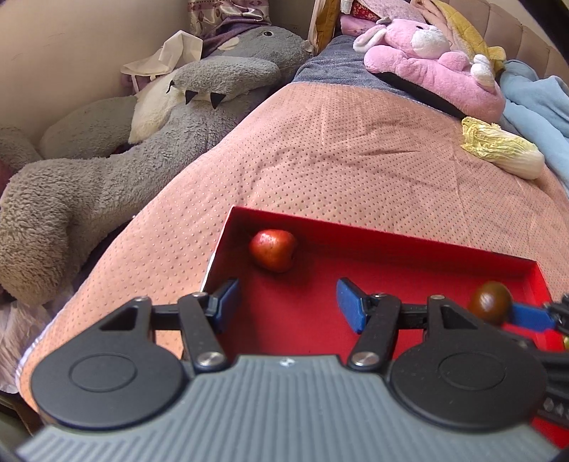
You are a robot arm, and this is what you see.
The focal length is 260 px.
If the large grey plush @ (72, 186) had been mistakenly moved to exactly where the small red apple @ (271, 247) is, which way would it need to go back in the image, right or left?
Left
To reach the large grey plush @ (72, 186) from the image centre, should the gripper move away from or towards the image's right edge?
Away from
